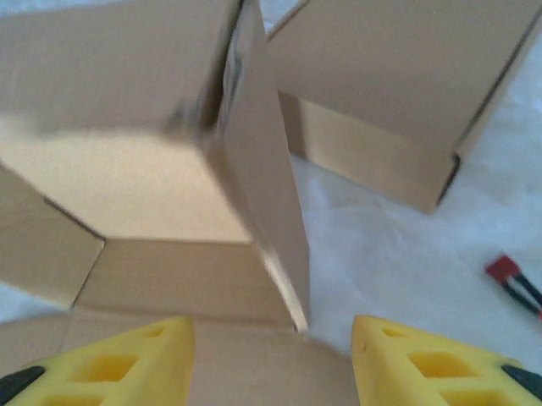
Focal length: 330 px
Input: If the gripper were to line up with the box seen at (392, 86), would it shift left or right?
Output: right
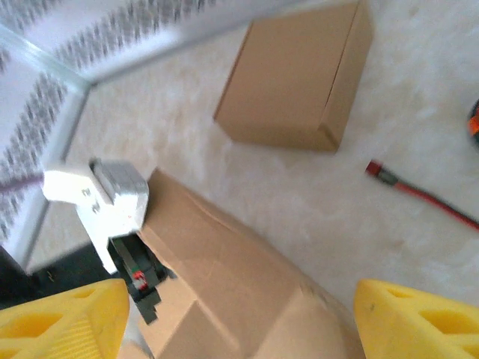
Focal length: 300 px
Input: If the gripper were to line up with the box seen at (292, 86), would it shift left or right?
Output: right
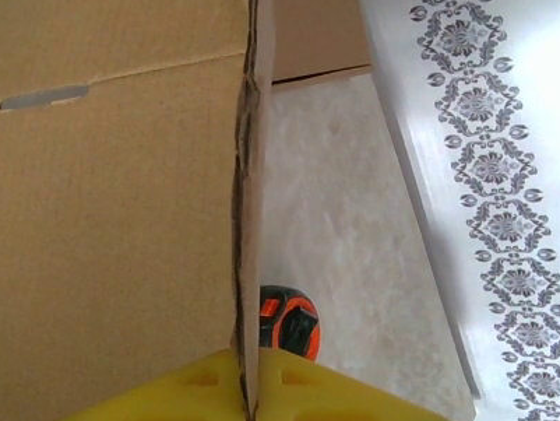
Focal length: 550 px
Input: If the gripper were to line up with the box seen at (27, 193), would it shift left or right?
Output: left
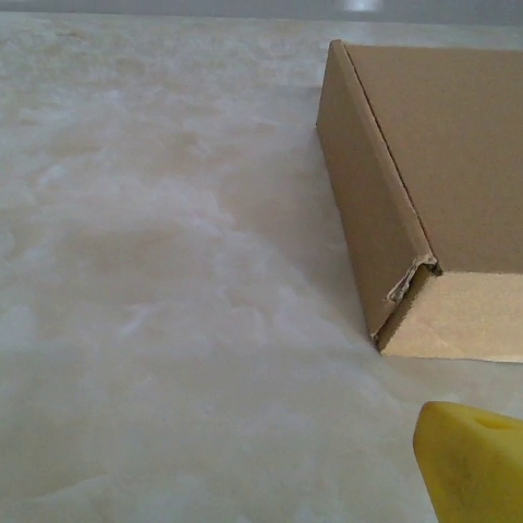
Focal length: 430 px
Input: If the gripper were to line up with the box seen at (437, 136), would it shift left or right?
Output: right
